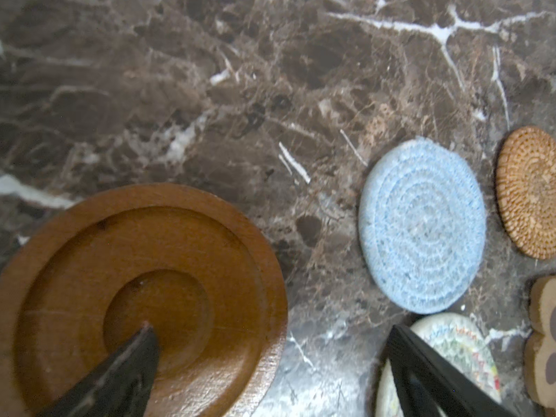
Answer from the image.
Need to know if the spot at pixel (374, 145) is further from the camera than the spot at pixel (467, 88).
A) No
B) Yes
A)
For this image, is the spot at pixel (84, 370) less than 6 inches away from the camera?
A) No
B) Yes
B)
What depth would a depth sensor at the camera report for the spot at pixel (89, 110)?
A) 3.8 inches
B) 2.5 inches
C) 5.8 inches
A)
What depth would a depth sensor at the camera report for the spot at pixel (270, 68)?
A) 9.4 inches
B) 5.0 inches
B)
